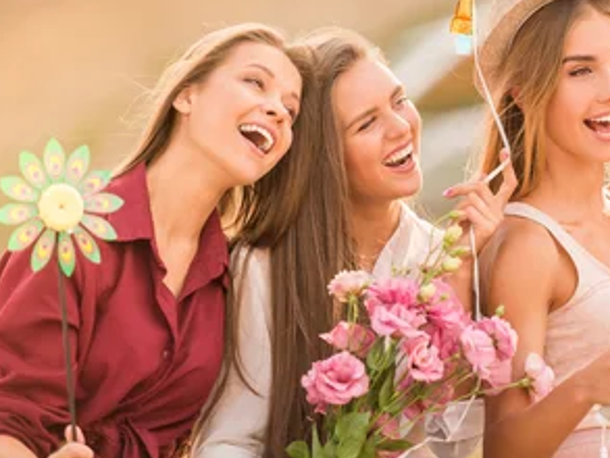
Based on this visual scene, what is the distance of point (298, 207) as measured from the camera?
5858 mm

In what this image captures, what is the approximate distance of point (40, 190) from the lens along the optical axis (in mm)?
5124

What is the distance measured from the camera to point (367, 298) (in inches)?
208

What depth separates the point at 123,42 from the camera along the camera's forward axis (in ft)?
68.4

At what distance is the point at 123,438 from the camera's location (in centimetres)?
556

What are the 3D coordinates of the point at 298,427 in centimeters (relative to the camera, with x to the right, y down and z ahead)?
(-1, 27, 557)

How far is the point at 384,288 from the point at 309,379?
0.51 ft

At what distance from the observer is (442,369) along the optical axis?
522cm

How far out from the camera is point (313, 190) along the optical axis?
231 inches

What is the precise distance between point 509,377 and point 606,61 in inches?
23.9

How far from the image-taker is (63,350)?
18.0 feet

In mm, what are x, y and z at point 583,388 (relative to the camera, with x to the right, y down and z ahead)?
(353, 202, 5116)

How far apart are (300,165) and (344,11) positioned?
14267 millimetres

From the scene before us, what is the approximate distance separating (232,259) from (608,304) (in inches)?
23.4

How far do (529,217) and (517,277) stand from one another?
0.18m

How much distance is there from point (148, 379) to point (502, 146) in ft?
2.15

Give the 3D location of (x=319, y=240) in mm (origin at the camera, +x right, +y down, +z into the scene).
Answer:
(21, 16, 5791)

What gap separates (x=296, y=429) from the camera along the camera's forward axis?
5.56 meters
